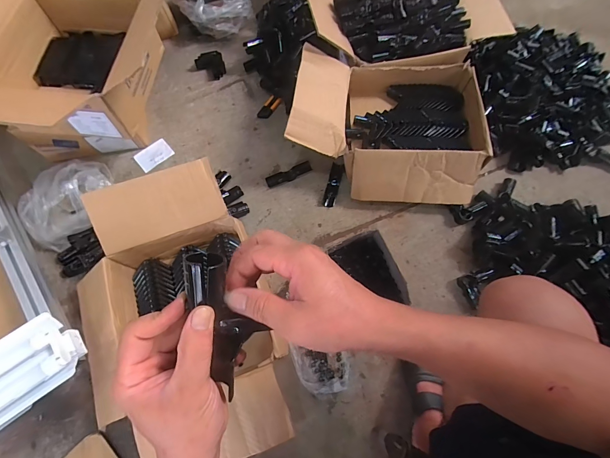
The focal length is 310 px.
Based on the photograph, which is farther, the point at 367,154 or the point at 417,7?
the point at 417,7

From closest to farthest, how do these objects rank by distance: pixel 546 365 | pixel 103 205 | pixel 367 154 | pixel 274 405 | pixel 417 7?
pixel 546 365
pixel 274 405
pixel 103 205
pixel 367 154
pixel 417 7

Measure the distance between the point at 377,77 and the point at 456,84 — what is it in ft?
0.783

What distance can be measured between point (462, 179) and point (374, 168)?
21.7 centimetres

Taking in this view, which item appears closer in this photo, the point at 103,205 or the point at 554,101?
the point at 103,205

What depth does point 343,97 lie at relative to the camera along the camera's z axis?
2.597ft

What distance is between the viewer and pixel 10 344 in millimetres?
520

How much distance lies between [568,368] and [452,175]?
23.19 inches

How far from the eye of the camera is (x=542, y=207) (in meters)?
0.799

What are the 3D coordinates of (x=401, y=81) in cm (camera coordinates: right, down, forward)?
(26.9, -41.3, 87.7)

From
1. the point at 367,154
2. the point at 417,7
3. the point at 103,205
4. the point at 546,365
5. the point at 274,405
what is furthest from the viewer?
the point at 417,7

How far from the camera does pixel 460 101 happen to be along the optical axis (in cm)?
88.6

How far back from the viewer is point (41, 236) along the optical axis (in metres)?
0.755

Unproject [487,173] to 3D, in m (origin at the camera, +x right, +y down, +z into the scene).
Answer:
(0.515, -0.155, 0.882)

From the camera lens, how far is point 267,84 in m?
0.963

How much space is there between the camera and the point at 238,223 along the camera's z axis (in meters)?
0.688

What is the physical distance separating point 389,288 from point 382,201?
0.218 metres

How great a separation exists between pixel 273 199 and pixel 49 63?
67.8cm

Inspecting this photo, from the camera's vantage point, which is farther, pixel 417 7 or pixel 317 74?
pixel 417 7

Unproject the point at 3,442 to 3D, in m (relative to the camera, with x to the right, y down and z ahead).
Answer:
(-0.624, 0.441, 0.655)

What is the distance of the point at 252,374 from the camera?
570 mm

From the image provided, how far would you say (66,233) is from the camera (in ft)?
2.497

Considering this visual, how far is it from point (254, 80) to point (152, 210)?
0.563 metres
